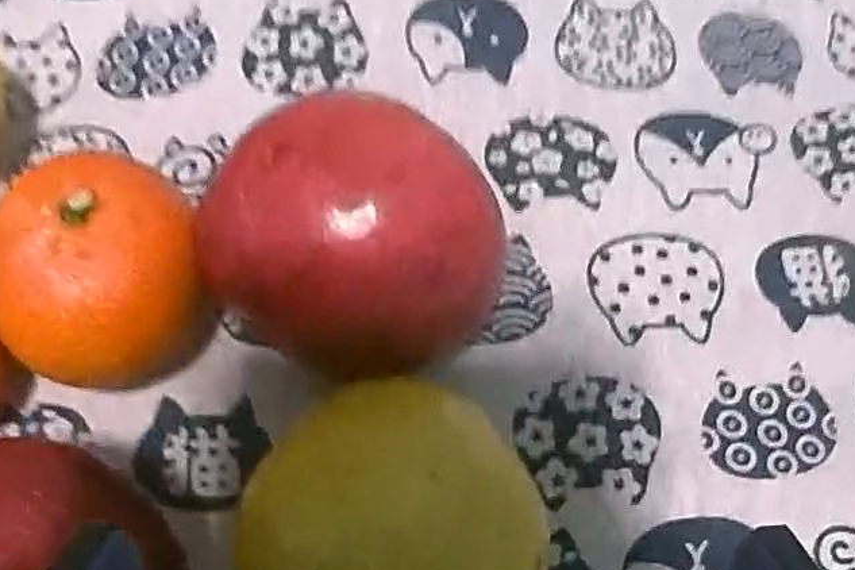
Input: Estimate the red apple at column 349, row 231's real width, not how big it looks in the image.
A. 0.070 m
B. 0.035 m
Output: A
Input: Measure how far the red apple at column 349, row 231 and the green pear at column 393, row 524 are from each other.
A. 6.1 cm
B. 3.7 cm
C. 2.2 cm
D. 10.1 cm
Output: A
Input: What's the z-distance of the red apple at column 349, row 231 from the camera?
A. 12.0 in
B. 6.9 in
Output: B
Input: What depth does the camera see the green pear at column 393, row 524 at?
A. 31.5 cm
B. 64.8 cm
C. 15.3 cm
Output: C
